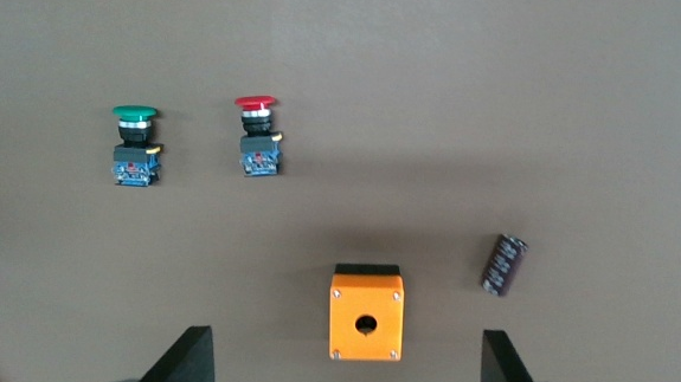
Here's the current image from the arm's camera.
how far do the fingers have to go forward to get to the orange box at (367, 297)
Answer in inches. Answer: About 10.9 in.
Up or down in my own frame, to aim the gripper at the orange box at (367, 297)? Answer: To aim directly at the orange box at (367, 297), the end effector must shift, in its own frame, down.
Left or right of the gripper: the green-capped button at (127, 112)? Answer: Pretty sure it's left.
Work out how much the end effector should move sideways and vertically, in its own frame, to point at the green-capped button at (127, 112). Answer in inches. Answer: Move 9.1 in to the left and 3.4 in up.
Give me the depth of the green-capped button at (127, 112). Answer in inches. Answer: Maybe 17.2 in.
